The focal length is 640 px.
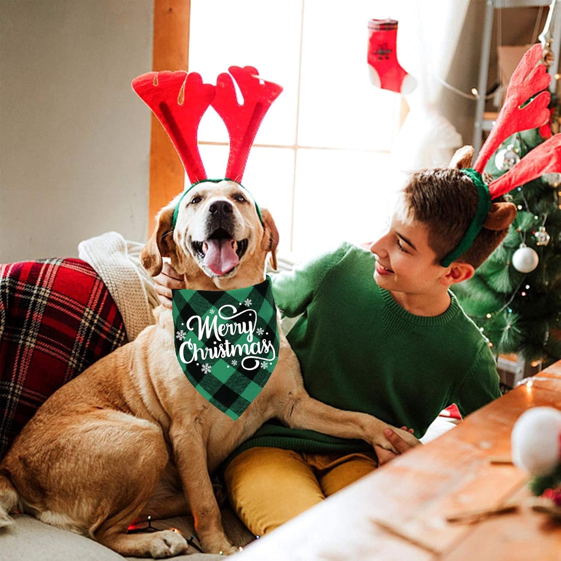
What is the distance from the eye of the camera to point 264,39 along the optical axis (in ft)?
9.07

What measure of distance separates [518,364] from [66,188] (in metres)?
2.13

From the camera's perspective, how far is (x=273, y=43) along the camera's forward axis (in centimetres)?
280

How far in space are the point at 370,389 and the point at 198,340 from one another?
1.48ft

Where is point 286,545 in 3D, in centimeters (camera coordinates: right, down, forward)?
(1, 23, 56)

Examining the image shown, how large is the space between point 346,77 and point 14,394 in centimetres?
226

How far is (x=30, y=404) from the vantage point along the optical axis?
152cm

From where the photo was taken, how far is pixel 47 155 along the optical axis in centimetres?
204

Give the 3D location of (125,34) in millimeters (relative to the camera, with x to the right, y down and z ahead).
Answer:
(-512, -812, 2115)

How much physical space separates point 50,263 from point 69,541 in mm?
715

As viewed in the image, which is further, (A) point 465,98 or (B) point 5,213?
(A) point 465,98

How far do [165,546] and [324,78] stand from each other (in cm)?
235

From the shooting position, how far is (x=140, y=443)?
1.31m

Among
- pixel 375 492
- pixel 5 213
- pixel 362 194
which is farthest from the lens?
pixel 362 194

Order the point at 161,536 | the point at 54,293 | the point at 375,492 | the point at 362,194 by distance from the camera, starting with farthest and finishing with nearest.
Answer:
the point at 362,194 > the point at 54,293 > the point at 161,536 > the point at 375,492

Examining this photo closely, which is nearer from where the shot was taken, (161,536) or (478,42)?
(161,536)

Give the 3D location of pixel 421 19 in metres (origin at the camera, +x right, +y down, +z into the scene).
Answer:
(0.65, -1.21, 2.97)

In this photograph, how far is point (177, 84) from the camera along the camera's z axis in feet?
4.10

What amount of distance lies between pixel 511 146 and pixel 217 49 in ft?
4.03

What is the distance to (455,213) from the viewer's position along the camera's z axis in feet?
4.40

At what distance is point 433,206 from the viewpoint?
1344 mm

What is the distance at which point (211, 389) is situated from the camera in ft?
4.37

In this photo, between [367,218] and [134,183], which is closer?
[134,183]
